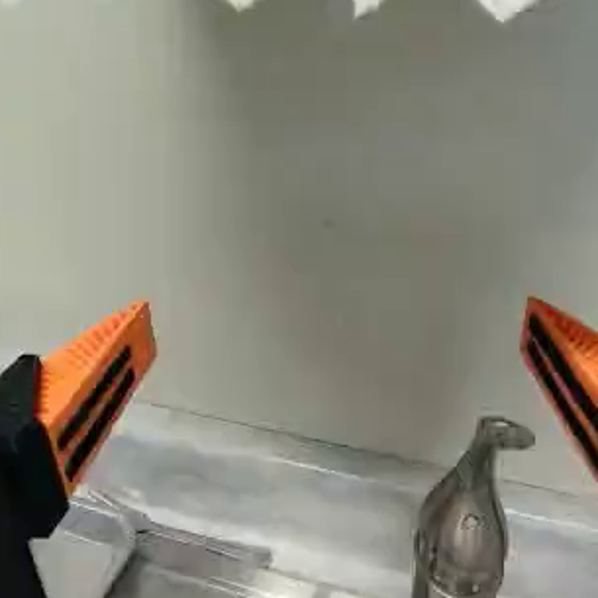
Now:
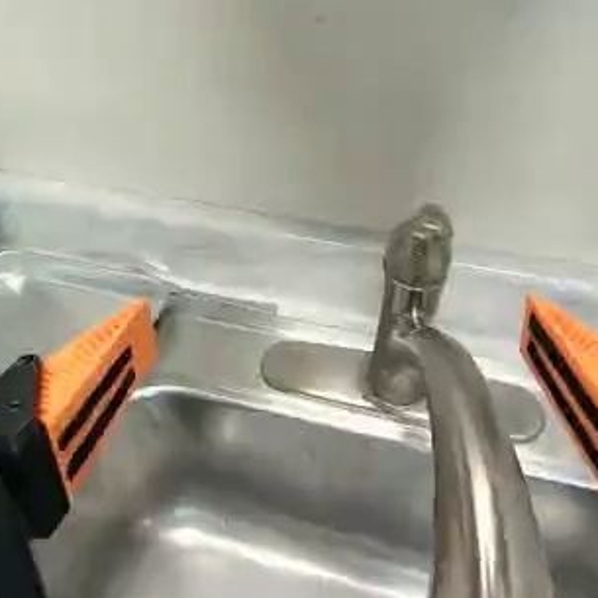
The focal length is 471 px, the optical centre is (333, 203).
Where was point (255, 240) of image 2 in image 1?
[249, 466]
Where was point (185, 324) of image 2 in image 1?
[151, 579]
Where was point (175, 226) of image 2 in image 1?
[152, 444]
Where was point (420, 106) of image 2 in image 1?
[451, 321]
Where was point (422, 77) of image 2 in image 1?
[453, 290]
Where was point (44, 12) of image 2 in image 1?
[28, 205]
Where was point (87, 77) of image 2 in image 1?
[67, 272]
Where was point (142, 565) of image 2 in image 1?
out of view
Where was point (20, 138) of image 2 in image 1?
out of view
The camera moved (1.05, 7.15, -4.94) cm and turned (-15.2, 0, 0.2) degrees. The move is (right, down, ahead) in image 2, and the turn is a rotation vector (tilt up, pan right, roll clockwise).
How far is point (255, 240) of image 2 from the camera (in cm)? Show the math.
Same point in image 1: (249, 466)
Lens distortion: small
Corrected for the turn = (249, 466) rotated by (15.2, 0, -0.2) degrees = (258, 320)
Disparity in y = 320 − 240 = 80 px
Pixels from centre = 320 − 203 = 117 px
Depth = (focal length × move down − pixels from centre × move ahead) ÷ disparity = (471 × 7.15 − 117 × (-4.94)) ÷ 80 = (3367.65 − (-577.98)) ÷ 80 = 3945.63 ÷ 80 = 49.3 cm
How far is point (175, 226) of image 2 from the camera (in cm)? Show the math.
Same point in image 1: (152, 444)
Lens distortion: small
Corrected for the turn = (152, 444) rotated by (15.2, 0, -0.2) degrees = (169, 303)
Disparity in y = 303 − 226 = 77 px
Pixels from centre = 303 − 203 = 100 px
Depth = (focal length × move down − pixels from centre × move ahead) ÷ disparity = (471 × 7.15 − 100 × (-4.94)) ÷ 77 = (3367.65 − (-494)) ÷ 77 = 3861.65 ÷ 77 = 50.2 cm
